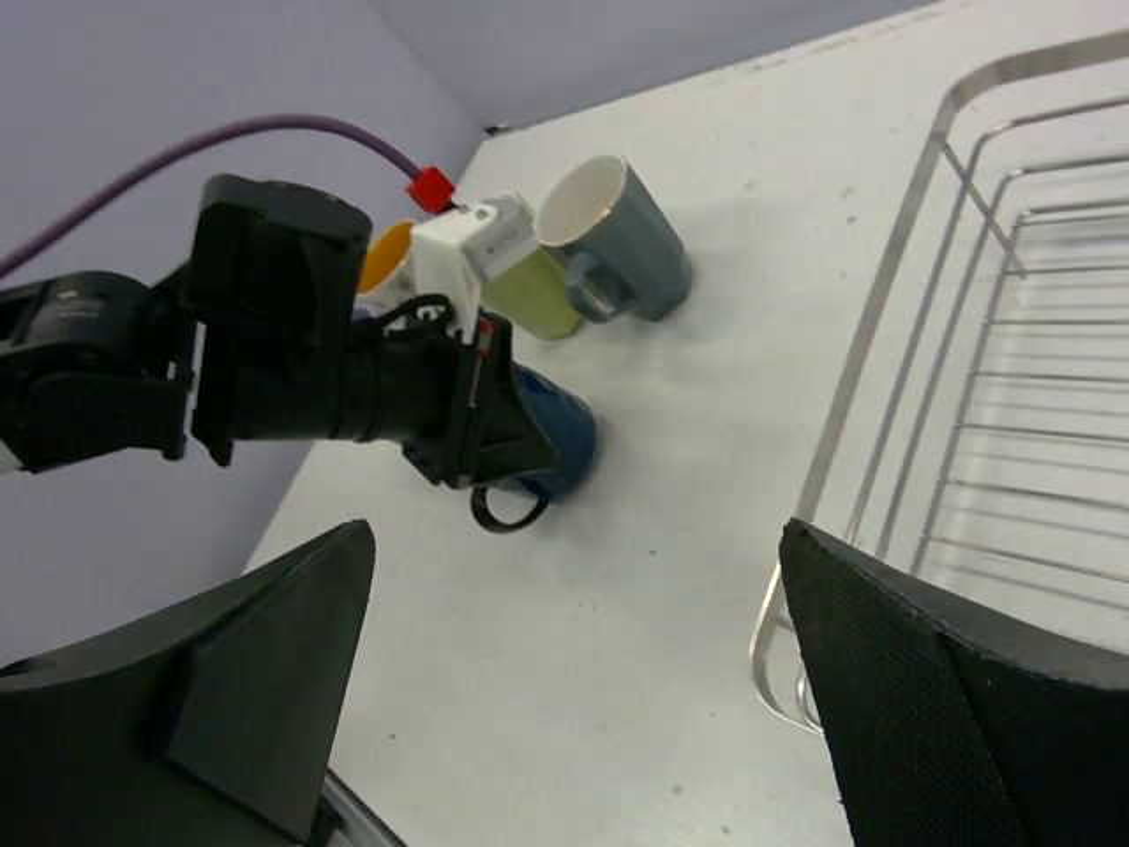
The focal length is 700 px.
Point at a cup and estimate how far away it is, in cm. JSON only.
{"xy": [602, 221], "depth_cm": 45.0}
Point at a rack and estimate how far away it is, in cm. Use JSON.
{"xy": [971, 463], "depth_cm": 34.7}
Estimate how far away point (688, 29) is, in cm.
65.1
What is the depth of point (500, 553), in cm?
52.6
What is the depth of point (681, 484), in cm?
45.2
